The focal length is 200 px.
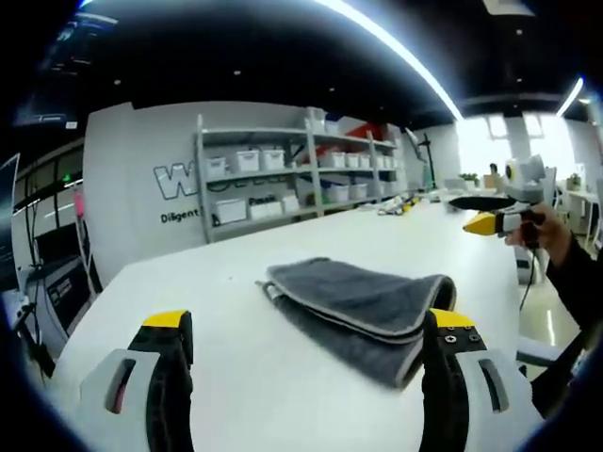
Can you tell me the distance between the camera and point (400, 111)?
3.89m

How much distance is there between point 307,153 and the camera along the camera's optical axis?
11.222ft

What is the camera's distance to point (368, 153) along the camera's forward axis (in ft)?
13.13

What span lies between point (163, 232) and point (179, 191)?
1.895 feet

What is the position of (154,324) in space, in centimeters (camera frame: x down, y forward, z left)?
(5.6, 7.9, 8.6)

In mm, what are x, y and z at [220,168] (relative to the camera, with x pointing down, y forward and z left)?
(-672, 2138, 986)

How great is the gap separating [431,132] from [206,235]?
625.6cm

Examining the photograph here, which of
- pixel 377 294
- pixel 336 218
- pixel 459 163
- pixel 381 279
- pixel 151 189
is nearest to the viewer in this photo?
pixel 377 294

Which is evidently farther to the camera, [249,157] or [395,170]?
[395,170]

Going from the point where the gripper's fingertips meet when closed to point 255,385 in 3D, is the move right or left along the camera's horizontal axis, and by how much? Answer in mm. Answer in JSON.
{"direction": "left", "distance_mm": 52}

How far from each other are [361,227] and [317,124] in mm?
2442

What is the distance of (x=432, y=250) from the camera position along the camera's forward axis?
473 mm

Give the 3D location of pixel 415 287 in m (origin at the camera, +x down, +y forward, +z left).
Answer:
(0.085, 0.233, -0.149)

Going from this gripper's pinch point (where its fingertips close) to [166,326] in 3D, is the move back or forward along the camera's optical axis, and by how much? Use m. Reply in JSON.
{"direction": "back", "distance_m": 0.043}

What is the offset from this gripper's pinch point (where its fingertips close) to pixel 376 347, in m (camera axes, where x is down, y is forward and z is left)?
(0.089, 0.062, -0.084)

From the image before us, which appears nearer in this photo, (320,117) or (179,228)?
(179,228)

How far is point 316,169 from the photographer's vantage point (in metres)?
2.73

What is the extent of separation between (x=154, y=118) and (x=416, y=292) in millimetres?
3208

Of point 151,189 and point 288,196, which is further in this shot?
point 288,196

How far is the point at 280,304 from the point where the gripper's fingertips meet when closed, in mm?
242

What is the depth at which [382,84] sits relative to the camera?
2764 millimetres

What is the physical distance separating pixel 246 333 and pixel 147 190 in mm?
2648

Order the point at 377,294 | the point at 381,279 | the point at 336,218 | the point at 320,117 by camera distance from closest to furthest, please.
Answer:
1. the point at 377,294
2. the point at 381,279
3. the point at 336,218
4. the point at 320,117

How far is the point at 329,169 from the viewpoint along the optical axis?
290.7cm

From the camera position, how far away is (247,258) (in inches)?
26.35

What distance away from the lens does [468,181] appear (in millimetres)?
2504

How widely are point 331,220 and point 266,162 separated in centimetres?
143.3
